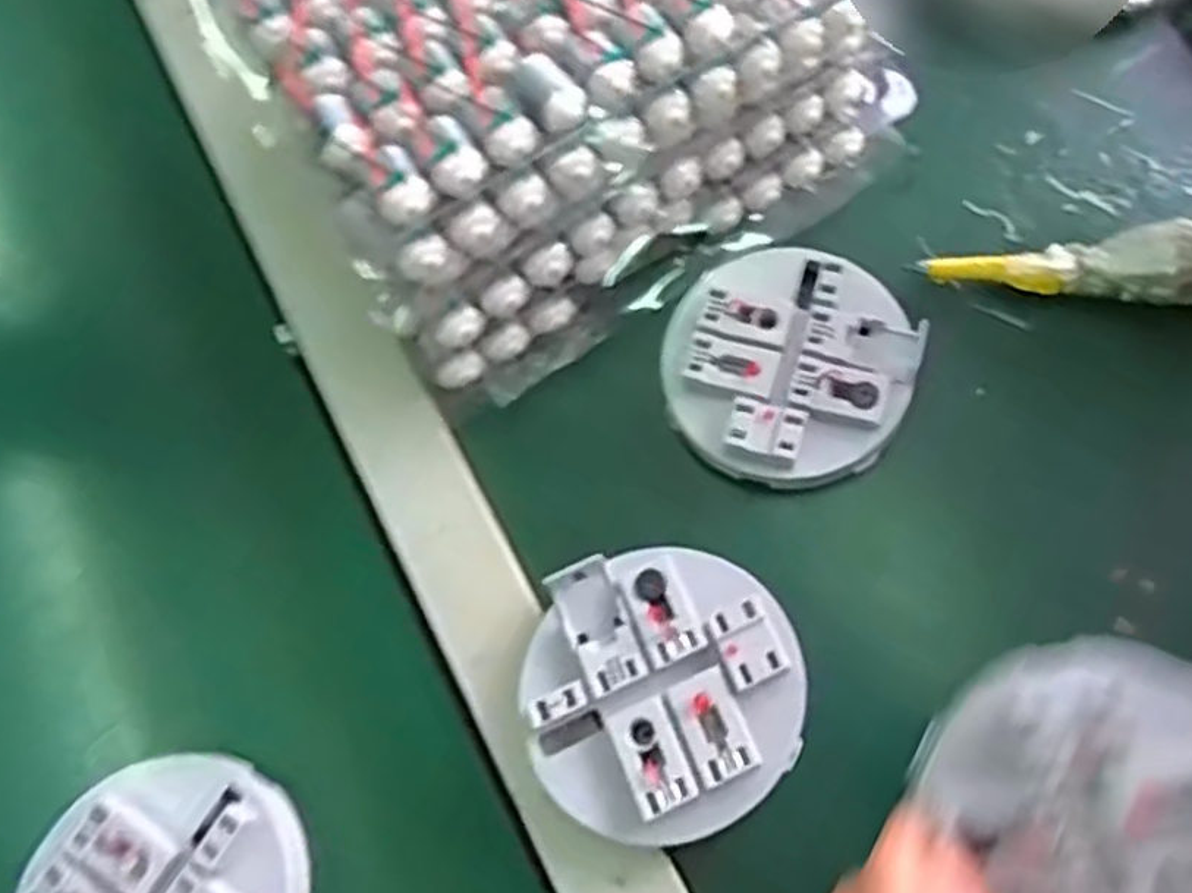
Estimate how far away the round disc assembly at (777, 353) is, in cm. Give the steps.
Edges: (660, 363), (922, 363)
Physical size ≈ 10.9 cm
Size in the image = 922 - 660 = 262 px
Focal length ≈ 930 px
Depth = focal length * physical size / size in the image = 930 * 10.9 / 262 = 38.7 cm
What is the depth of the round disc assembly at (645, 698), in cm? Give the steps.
Edges: (666, 547), (666, 850)
Physical size ≈ 11.1 cm
Size in the image = 850 - 547 = 303 px
Depth = focal length * physical size / size in the image = 930 * 11.1 / 303 = 34.1 cm
